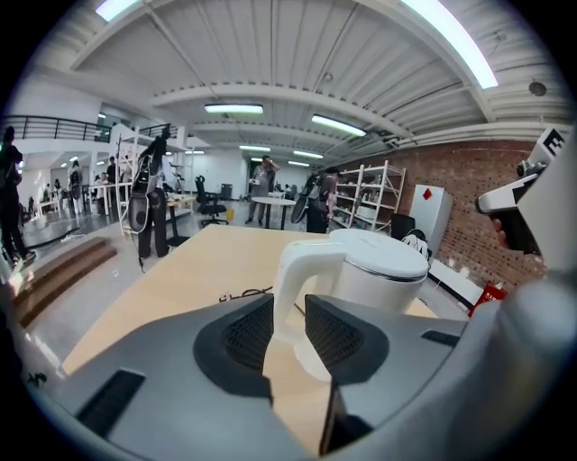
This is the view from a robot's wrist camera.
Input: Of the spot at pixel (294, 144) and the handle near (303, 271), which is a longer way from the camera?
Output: spot at pixel (294, 144)
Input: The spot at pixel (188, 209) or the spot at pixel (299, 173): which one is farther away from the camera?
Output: spot at pixel (299, 173)
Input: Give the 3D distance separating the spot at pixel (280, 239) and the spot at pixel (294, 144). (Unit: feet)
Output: 16.7
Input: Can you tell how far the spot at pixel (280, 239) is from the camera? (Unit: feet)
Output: 2.8
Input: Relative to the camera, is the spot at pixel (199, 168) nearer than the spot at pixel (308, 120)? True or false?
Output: False.
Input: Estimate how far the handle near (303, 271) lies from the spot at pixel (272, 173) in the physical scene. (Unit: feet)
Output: 10.8
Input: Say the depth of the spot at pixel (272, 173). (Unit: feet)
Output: 10.2
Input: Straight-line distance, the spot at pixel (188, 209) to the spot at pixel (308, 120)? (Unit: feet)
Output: 13.7
